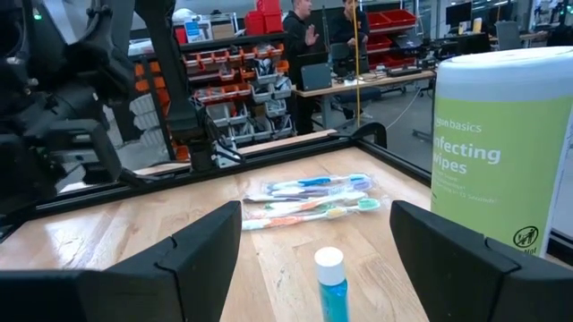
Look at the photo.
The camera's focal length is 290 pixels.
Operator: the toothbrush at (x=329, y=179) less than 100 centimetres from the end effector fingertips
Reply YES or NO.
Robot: YES
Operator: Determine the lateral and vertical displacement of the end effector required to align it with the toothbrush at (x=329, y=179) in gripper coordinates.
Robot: right 7.0 centimetres, down 16.6 centimetres
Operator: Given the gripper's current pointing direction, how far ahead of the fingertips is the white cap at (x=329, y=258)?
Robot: 9.0 centimetres
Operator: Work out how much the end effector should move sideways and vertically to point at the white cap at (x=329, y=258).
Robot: right 2.3 centimetres, down 9.3 centimetres
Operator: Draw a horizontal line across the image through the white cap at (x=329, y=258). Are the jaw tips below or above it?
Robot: above
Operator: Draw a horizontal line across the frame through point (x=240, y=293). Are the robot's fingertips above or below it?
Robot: above
